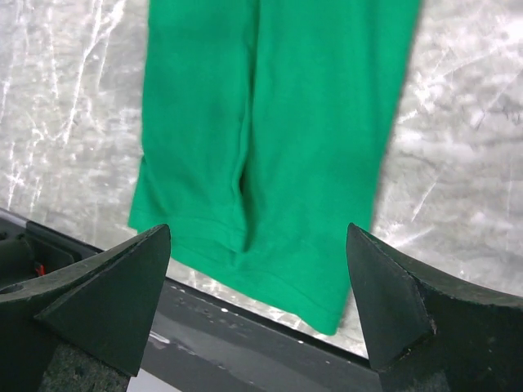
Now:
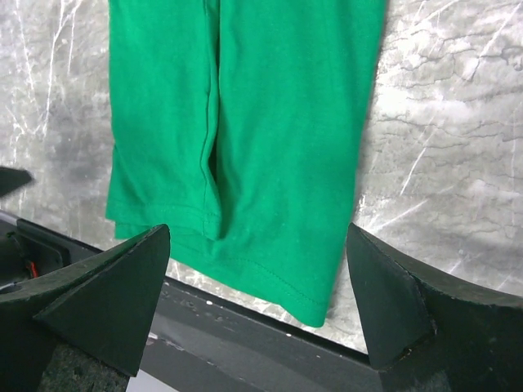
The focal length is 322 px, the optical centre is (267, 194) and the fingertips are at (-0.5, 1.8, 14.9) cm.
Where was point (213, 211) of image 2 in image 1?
[239, 227]
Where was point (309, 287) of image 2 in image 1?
[324, 298]
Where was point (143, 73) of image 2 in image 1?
[177, 94]
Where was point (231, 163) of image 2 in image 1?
[258, 184]
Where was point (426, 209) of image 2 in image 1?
[433, 234]
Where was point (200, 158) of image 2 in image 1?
[230, 177]
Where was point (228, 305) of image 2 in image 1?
[243, 312]
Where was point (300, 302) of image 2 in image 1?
[315, 312]
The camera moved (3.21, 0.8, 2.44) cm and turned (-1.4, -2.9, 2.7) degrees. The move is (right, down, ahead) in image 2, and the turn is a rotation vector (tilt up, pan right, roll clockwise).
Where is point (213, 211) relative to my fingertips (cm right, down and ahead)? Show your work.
Match in image 1: (239, 227)
Lens distortion: small
Without the rotation = (239, 227) rotated by (1.4, 2.9, -2.7) degrees = (257, 220)
Parallax in x = 257 - 213 = 44 px
Pixels from centre = 257 - 267 = -10 px
Depth = (focal length * move right - pixels from centre * move ahead) / parallax = (322 * 3.21 - (-10) * 2.44) / 44 = (1033.62 - (-24.4)) / 44 = 1058.02 / 44 = 24.0 cm
Right of the camera = (x - centre x) * depth / focal length = (213 - 267) * 24.0 / 322 = -4.0 cm
Down from the camera = (y - centre y) * depth / focal length = (211 - 194) * 24.0 / 322 = 1.3 cm
From the fingertips = (right, down, depth) - fingertips = (-4.0, 1.3, 24.0) - (-0.5, 1.8, 14.9) = (-3.5, -0.5, 9.1) cm
Between the fingers? no
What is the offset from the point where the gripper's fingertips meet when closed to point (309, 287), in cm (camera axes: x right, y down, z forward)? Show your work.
Match in image 1: (324, 298)
Lens distortion: small
Without the rotation = (324, 298) rotated by (1.4, 2.9, -2.7) degrees = (345, 287)
Parallax in x = 345 - 309 = 36 px
Pixels from centre = 345 - 267 = 78 px
Depth = (focal length * move right - pixels from centre * move ahead) / parallax = (322 * 3.21 - 78 * 2.44) / 36 = (1033.62 - 190.32) / 36 = 843.3 / 36 = 23.4 cm
Right of the camera = (x - centre x) * depth / focal length = (309 - 267) * 23.4 / 322 = 3.1 cm
Down from the camera = (y - centre y) * depth / focal length = (287 - 194) * 23.4 / 322 = 6.8 cm
From the fingertips = (right, down, depth) - fingertips = (3.1, 6.8, 23.4) - (-0.5, 1.8, 14.9) = (3.6, 5.0, 8.5) cm
Between the fingers? no
